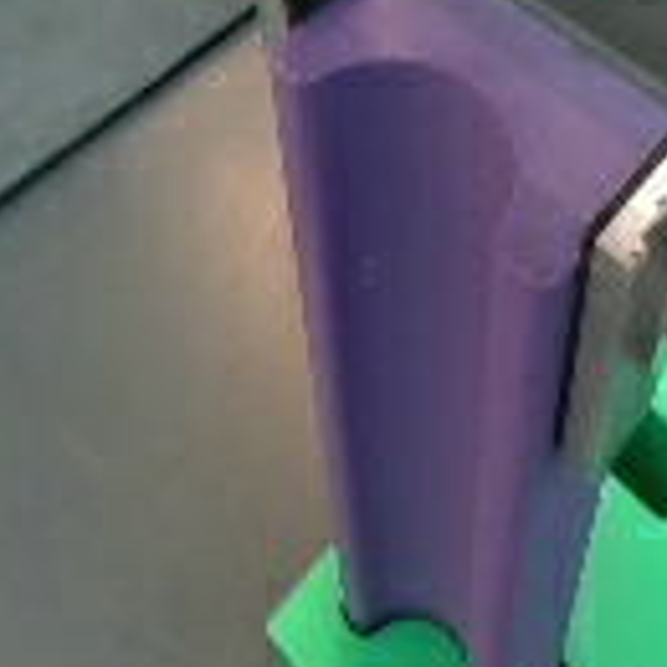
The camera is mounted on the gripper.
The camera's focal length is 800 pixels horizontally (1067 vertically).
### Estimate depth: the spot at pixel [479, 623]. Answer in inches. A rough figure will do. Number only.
6

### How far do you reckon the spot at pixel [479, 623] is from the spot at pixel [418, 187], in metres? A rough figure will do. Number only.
0.07

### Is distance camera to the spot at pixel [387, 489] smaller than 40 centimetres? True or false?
True.

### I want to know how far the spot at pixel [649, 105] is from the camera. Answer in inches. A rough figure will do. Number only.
4

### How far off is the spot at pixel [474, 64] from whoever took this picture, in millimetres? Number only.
124

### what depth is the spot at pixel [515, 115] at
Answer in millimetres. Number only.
117

